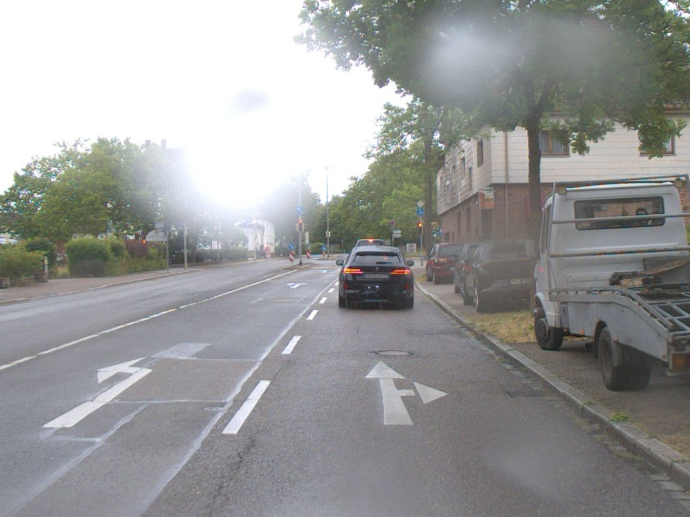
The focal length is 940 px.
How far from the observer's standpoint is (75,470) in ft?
21.6

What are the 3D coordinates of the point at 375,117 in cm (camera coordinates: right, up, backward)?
(140, 620, -4338)

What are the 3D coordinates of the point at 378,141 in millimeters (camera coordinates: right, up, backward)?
(1461, 4951, -41683)

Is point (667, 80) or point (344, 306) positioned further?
point (344, 306)

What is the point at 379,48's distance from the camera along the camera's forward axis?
17.5 m

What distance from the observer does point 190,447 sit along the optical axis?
7268 millimetres

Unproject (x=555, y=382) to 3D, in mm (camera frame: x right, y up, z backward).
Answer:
(2370, -1335, -10555)

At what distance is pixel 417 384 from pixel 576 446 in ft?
11.3

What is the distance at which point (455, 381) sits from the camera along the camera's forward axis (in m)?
10.7

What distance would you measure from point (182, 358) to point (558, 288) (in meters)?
5.00

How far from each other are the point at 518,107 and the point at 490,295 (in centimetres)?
414

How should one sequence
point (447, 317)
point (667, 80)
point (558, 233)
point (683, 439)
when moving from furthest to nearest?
1. point (447, 317)
2. point (667, 80)
3. point (558, 233)
4. point (683, 439)

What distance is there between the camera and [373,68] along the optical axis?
18.0 meters

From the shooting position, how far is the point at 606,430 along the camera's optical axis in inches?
315

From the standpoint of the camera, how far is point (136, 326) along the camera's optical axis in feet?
56.6

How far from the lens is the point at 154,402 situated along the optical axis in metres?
9.13

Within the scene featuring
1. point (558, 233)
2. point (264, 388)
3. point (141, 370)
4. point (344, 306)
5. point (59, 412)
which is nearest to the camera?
point (59, 412)

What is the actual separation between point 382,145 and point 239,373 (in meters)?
29.5

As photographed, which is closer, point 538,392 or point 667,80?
point 538,392

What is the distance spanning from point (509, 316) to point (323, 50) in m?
5.87

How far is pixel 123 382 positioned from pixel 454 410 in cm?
381

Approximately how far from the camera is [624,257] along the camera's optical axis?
12.2 m

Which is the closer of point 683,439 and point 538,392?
point 683,439
